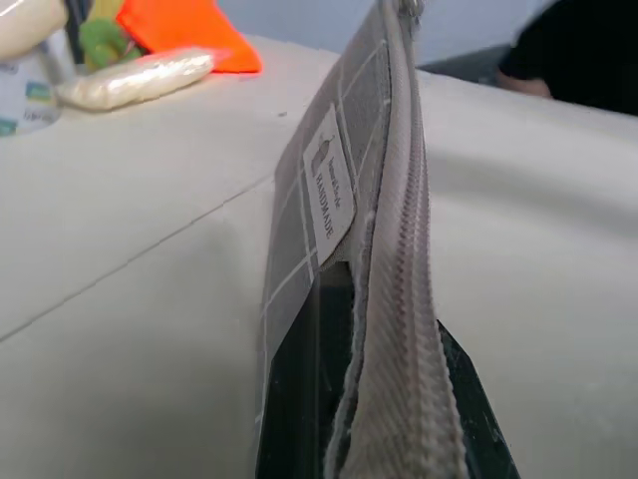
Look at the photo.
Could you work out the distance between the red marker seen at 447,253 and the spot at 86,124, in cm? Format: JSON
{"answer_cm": null}
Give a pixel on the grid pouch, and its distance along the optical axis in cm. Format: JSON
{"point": [344, 200], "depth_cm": 11.0}
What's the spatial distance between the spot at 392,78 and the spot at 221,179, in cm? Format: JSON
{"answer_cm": 21.6}
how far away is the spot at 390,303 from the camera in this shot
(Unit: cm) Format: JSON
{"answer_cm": 6.4}
